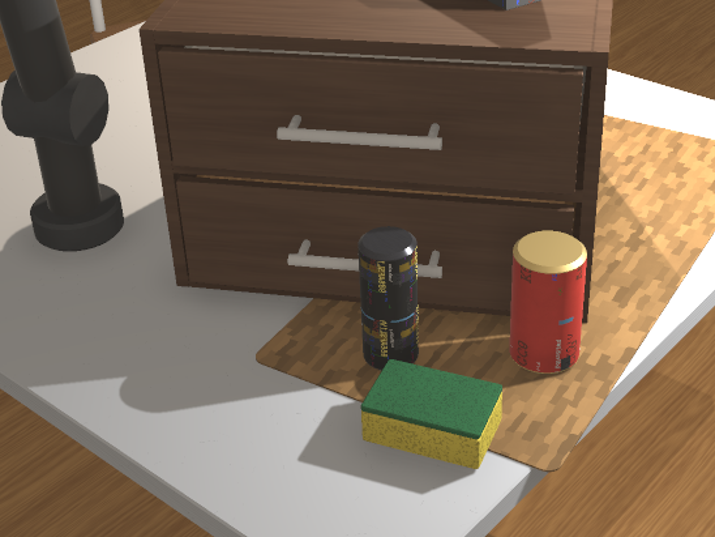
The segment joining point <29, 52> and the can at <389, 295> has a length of 44.9 centimetres.
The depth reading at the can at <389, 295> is 108.2 centimetres.
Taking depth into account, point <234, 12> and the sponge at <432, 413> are 41.8 centimetres apart.
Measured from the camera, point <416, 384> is 105.8 centimetres away.
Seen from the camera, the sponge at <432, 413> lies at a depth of 102.7 centimetres.
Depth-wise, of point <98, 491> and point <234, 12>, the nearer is point <234, 12>.
